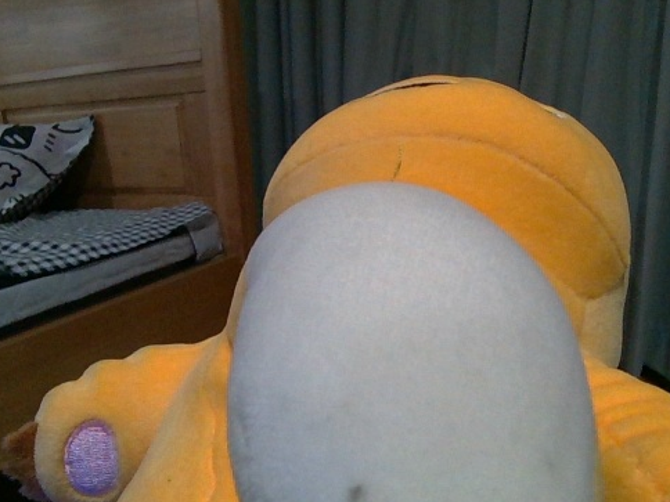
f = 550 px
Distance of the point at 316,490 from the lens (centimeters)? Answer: 8.5 cm.
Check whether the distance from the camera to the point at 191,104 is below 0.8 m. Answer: No.
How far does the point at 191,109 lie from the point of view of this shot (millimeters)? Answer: 1086 mm.
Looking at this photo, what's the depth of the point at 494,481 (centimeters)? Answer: 8.3 cm.
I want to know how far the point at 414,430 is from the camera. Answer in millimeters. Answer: 83 mm.
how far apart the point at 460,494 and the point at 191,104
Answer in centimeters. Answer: 109.3 cm.
